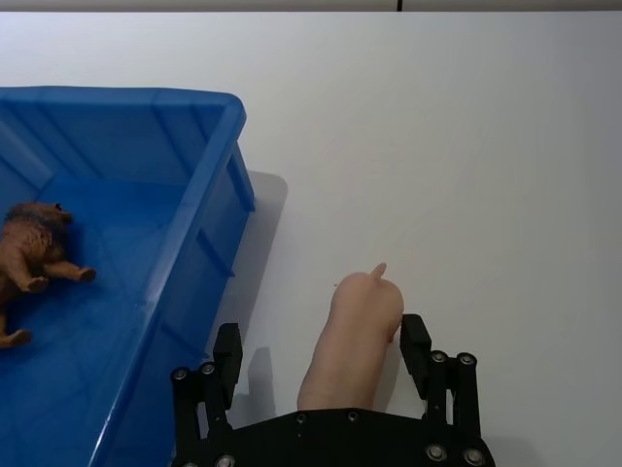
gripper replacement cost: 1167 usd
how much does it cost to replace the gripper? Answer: replacing the gripper costs 1167 usd.
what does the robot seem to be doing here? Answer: picking up toys to put in a bin
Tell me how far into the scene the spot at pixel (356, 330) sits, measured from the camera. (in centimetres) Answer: approximately 14.8 cm
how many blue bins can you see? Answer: there is one blue bin.
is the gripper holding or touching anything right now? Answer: it doesn't seem to be gripping anything yet, its open jaws are on either side of a pinkish-tan toy.
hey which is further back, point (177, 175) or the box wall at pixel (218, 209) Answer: point (177, 175)
